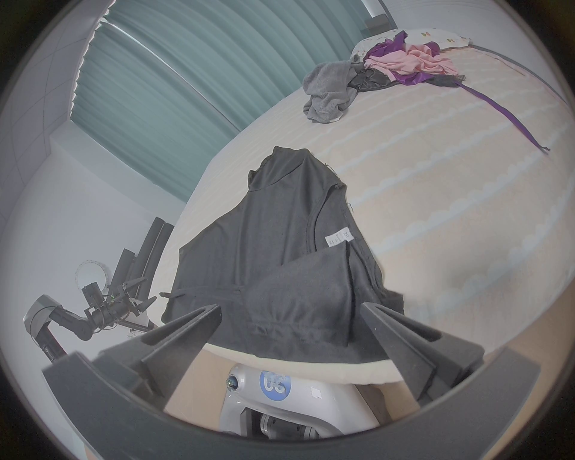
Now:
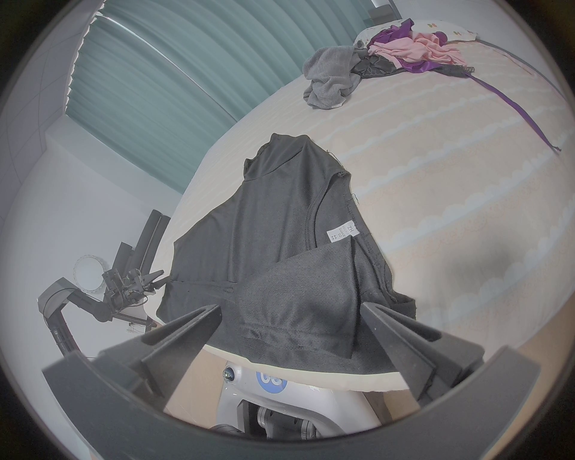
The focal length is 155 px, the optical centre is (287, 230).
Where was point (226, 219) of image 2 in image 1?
[231, 227]
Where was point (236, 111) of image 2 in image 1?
[239, 121]
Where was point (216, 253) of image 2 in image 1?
[223, 259]
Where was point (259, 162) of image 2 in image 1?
[262, 174]
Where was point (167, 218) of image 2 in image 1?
[170, 226]
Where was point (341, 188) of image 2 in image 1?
[337, 198]
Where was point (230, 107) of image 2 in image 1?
[233, 117]
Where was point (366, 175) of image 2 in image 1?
[360, 186]
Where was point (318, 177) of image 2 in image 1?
[317, 188]
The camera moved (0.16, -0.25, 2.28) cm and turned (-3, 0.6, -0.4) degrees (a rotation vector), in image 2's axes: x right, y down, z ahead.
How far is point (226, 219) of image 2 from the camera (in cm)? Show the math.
In image 1: (231, 227)
Lens distortion: small
Corrected for the turn = (231, 227) rotated by (3, -0.6, 0.4) degrees = (229, 218)
Disparity in x = 229 - 226 = 3 px, too small to triangulate
Depth: about 33.5 cm
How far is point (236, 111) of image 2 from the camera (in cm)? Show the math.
In image 1: (239, 121)
Lens distortion: too large to triangulate
Depth: about 130.3 cm
